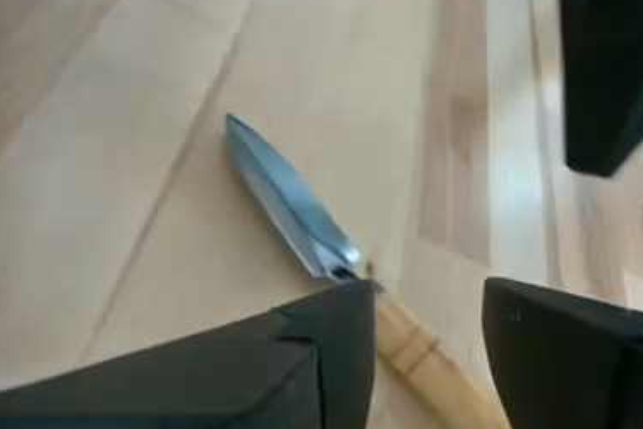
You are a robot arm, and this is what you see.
1. Which way, right or left in the image, would the silver blade at (326, 249) be shoved if the wooden handle at (467, 404) were pushed straight into it?
1. left 2. right
1
2. In a left-to-right mirrored copy of this picture, which half holds the wooden handle at (467, 404): right or left?
1. left 2. right
1
